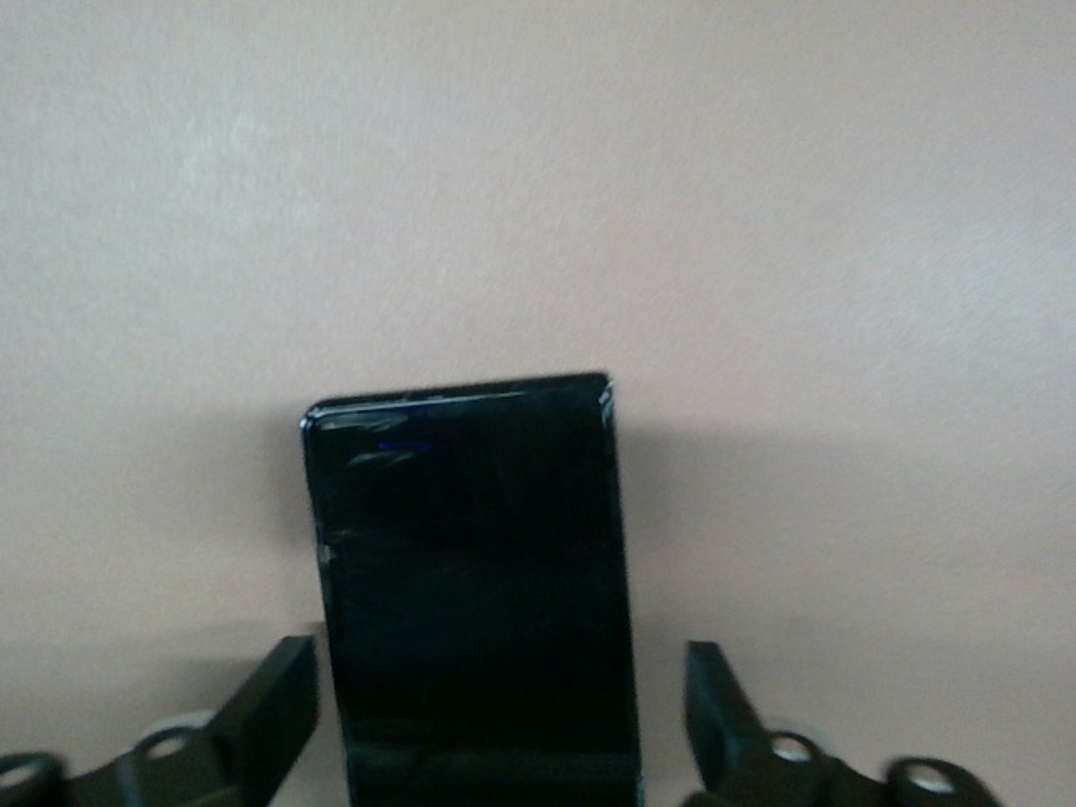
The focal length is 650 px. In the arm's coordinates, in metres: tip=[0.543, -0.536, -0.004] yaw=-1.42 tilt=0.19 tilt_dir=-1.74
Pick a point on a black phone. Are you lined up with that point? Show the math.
Black phone: pixel (464, 500)
Where the gripper would land: (502, 657)
Error right in the picture ≈ -0.008 m
Error up in the picture ≈ 0.045 m
Picture right, in the arm's axes = (cos(yaw), sin(yaw)) = (cos(-1.42), sin(-1.42)) = (0.150, -0.989)
Picture up, in the arm's axes = (-sin(yaw), cos(yaw)) = (0.989, 0.150)
Move = error right × picture right + error up × picture up = -0.008 × (0.150, -0.989) + 0.045 × (0.989, 0.150) = (0.043, 0.015) m
Target = tip + move = (0.543, -0.536) + (0.043, 0.015) = (0.586, -0.521) m
Distance to move = √(0.043² + 0.015²) = 0.046 m
Lined up (within 0.02 m)? 0.046 ≥ 0.02, so no
